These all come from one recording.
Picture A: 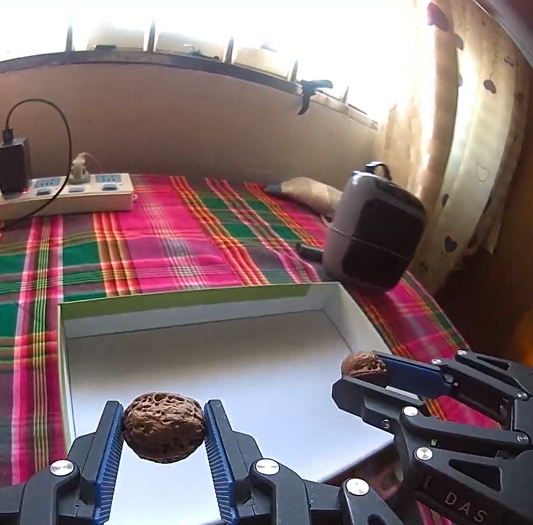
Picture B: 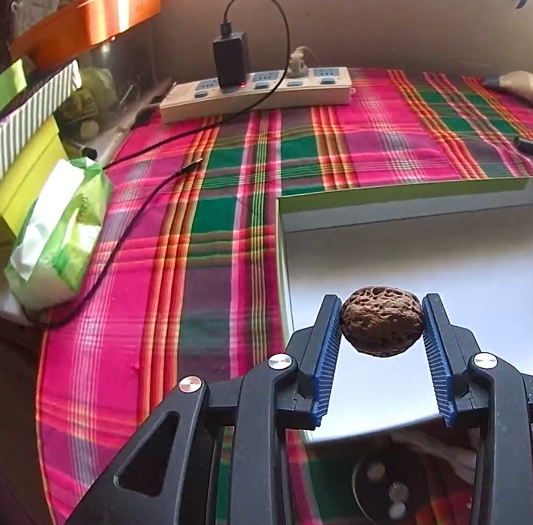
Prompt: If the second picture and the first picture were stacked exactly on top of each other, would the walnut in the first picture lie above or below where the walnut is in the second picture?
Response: below

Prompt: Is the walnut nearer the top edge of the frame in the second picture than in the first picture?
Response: yes

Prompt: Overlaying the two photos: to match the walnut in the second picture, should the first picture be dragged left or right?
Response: right

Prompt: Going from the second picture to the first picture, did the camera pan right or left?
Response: right

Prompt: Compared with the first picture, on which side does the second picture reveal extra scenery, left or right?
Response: left

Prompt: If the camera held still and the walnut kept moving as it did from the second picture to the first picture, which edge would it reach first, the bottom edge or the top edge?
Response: the bottom edge

